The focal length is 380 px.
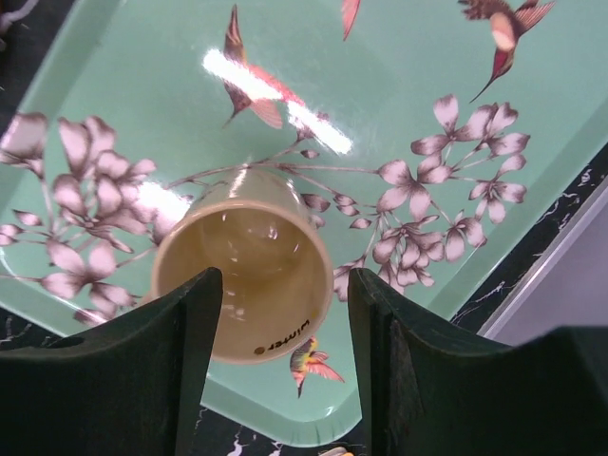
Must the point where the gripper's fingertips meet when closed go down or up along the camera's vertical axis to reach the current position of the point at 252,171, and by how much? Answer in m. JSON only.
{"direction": "up", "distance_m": 0.056}

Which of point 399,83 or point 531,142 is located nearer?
point 399,83

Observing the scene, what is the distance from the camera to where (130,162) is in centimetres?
23.6

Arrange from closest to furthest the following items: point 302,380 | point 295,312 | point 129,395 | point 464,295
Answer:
point 129,395 → point 295,312 → point 464,295 → point 302,380

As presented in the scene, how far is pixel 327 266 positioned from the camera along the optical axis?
0.157 m

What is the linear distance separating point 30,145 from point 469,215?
293mm

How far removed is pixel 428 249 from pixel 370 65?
13.5 cm

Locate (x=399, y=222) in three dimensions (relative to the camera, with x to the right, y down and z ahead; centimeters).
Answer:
(6.8, -0.6, 26.7)

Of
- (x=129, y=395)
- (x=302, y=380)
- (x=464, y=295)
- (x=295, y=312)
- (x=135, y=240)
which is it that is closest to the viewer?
(x=129, y=395)

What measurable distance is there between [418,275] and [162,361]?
0.761ft

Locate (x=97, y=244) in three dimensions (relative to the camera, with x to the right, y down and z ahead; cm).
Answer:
(-14.0, 0.9, 25.0)

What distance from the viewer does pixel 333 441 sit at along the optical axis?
325 mm

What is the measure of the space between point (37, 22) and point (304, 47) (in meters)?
0.154

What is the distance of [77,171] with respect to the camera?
235 millimetres

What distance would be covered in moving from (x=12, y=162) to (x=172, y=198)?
0.093m

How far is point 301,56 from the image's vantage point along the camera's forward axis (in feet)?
0.748

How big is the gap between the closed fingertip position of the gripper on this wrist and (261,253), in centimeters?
10.3

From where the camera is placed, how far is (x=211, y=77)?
0.226 m

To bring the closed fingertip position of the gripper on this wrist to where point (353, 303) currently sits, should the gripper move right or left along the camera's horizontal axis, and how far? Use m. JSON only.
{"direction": "right", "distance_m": 0.026}

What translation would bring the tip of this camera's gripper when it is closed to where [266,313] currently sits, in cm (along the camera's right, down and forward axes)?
(-1.3, 2.8, 5.8)

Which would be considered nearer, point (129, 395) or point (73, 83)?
point (129, 395)

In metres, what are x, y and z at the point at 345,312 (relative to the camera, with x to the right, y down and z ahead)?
(0.031, 0.061, 0.285)

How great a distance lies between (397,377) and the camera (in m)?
0.080

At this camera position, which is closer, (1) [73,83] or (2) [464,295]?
(1) [73,83]

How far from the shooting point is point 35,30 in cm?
21.4

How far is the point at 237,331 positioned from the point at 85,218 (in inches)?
5.32

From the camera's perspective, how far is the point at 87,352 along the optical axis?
2.40 inches
